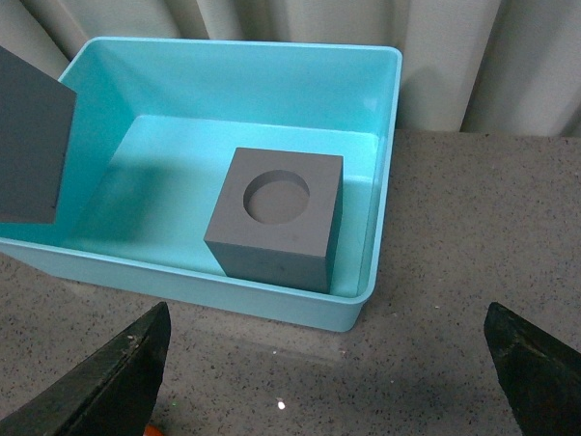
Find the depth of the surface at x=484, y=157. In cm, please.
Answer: 39.3 centimetres.
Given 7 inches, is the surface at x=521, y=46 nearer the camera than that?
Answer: No.
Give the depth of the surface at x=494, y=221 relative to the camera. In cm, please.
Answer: 35.2 centimetres.
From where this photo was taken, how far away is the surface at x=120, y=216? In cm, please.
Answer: 40.1 centimetres.
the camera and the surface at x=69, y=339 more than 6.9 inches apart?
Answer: Yes.
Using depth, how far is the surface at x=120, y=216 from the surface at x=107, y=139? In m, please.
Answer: 0.103 metres.
